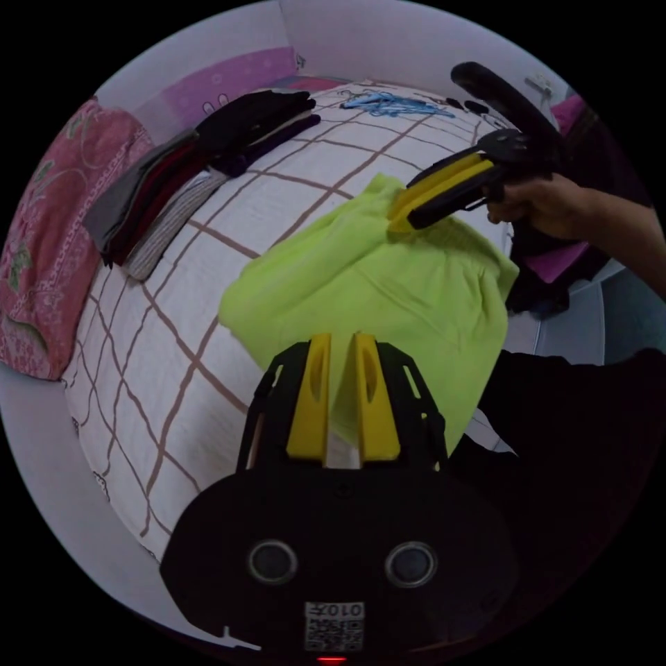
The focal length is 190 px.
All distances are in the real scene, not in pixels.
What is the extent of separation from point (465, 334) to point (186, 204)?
589mm

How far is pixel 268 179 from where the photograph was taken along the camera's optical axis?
0.331 metres

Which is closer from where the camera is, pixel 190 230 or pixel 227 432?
pixel 227 432

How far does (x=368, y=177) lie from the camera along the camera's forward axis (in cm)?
30.9

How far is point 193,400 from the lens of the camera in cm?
24.8

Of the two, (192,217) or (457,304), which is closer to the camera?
(457,304)

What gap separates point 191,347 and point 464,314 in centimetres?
39.3

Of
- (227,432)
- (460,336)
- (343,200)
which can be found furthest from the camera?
(343,200)

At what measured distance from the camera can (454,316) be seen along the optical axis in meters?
0.194

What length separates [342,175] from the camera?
0.315 meters

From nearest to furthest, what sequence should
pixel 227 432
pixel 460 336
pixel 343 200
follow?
pixel 460 336 < pixel 227 432 < pixel 343 200

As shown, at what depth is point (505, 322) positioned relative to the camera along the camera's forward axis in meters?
0.178

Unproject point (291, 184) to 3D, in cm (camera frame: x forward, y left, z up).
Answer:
(32.0, 9.5, 32.3)

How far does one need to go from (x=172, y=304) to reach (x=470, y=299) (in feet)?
1.574

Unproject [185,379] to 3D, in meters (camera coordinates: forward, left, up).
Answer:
(0.256, 0.246, -0.064)

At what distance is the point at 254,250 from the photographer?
28.9cm

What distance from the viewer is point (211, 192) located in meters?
0.333

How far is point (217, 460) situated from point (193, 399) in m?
0.102

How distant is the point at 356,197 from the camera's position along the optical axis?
0.273 metres

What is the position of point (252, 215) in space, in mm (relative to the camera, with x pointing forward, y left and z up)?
(309, 163, 240)

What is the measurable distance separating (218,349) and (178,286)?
179 mm

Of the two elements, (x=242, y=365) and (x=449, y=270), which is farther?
(x=242, y=365)

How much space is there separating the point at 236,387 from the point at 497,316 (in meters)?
0.348
